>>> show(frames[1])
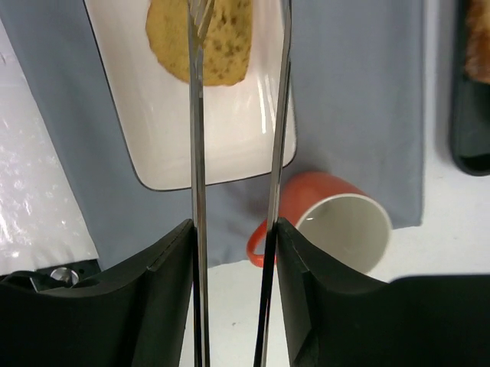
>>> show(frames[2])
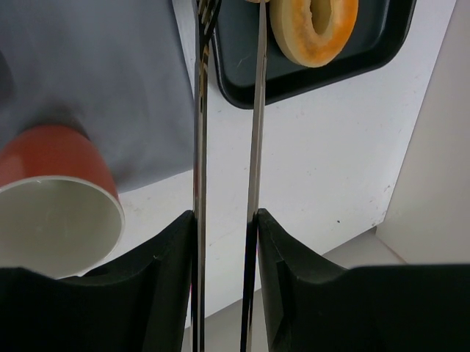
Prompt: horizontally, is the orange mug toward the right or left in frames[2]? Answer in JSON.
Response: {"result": "left"}

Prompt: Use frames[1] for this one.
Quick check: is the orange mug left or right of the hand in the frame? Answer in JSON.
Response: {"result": "right"}

